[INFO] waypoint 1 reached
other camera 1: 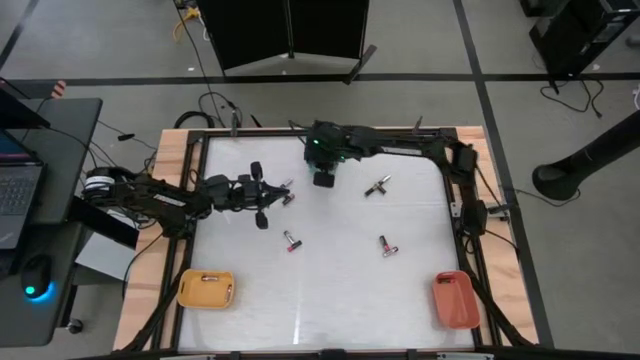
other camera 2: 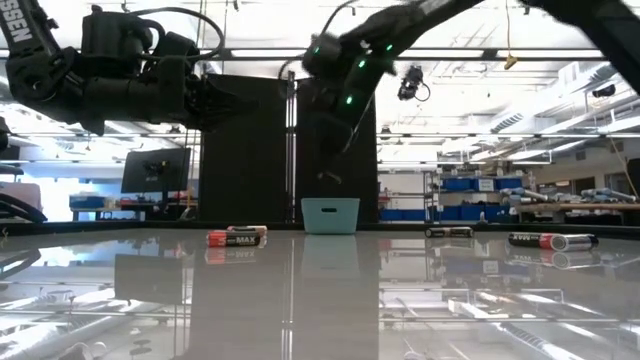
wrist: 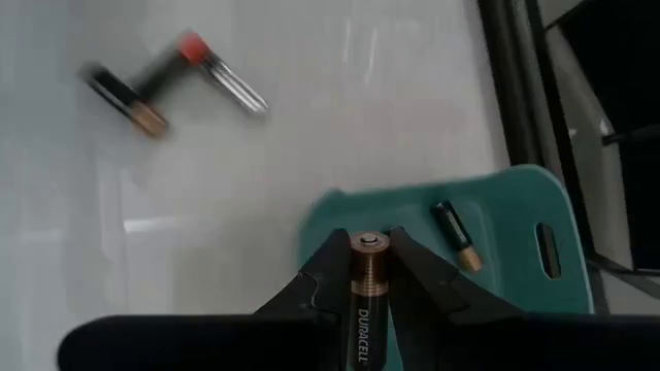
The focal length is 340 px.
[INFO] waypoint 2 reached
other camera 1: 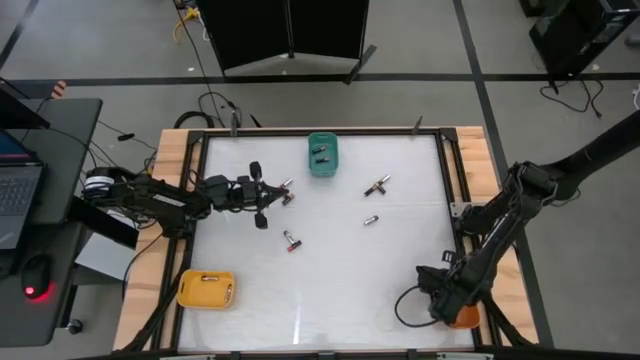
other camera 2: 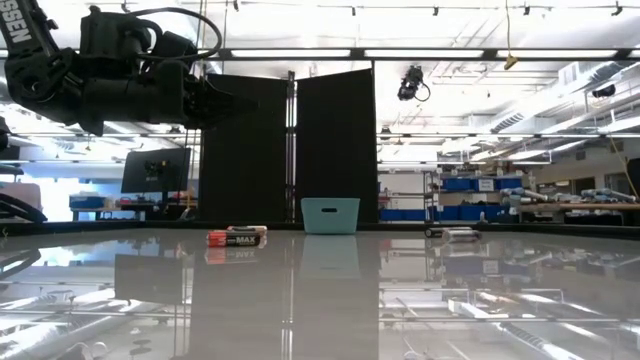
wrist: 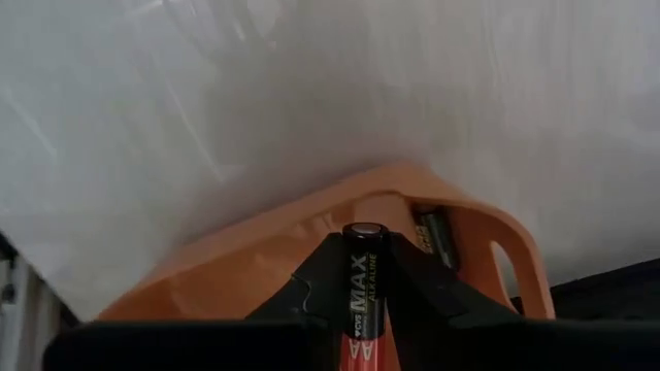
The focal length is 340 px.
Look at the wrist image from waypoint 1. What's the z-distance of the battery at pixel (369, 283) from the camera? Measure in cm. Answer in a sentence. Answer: The distance between the camera and the battery at pixel (369, 283) comes out to 9.1 cm.
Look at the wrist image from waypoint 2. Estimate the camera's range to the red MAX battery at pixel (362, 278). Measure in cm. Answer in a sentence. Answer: Relative to the camera, the red MAX battery at pixel (362, 278) sits at a depth of 8.7 cm.
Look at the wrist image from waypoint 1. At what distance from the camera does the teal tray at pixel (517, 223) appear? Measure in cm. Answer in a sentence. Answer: Relative to the camera, the teal tray at pixel (517, 223) sits at a depth of 21.8 cm.
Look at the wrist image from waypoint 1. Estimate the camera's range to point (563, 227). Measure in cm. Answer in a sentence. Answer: Looking through the camera, point (563, 227) is about 19.3 cm away.
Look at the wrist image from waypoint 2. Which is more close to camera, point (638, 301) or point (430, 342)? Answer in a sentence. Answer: Out of point (638, 301) and point (430, 342), closest to the camera is point (430, 342).
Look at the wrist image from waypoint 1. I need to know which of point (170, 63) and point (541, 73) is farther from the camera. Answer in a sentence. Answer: Seen from the camera, of point (170, 63) and point (541, 73) the further one is point (541, 73).
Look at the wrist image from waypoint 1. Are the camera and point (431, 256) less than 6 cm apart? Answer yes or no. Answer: No
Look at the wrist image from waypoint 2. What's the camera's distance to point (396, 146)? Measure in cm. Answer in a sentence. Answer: The camera sees point (396, 146) at a depth of 13.6 cm.
